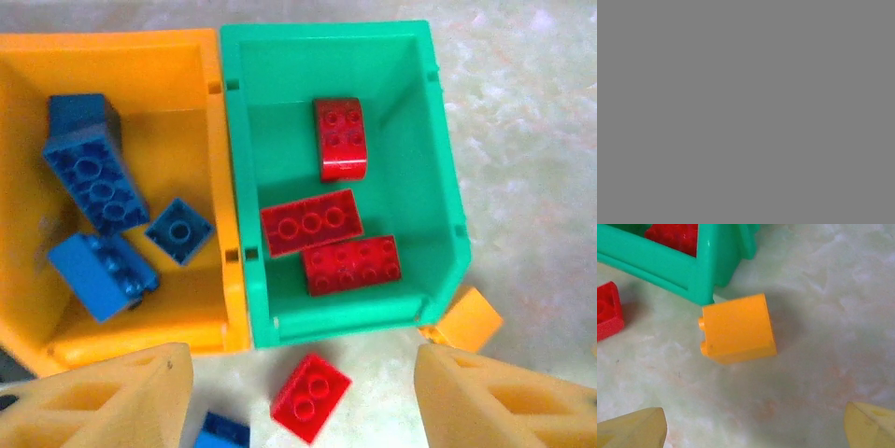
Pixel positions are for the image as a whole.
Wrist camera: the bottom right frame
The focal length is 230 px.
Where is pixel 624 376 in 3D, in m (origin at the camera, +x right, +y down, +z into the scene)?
(-0.090, 0.030, 0.171)

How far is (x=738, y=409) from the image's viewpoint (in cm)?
15.0

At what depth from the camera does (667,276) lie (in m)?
0.145

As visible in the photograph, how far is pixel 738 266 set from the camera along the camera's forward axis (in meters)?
0.178

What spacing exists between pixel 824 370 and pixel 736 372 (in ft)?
0.190

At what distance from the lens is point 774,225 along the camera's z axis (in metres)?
0.182

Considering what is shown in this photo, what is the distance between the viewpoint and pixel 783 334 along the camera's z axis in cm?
15.7

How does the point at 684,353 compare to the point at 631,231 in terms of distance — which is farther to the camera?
the point at 631,231

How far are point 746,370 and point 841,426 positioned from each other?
6.7 centimetres

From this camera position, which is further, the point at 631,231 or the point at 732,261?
the point at 631,231

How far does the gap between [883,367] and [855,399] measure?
26 mm

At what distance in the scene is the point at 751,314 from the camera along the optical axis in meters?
0.132

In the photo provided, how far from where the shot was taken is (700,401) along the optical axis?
156 millimetres

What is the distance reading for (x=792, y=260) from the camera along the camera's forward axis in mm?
171

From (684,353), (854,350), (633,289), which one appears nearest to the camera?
(854,350)

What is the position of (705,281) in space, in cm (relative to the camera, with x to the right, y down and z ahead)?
(-2.3, -3.1, 13.0)
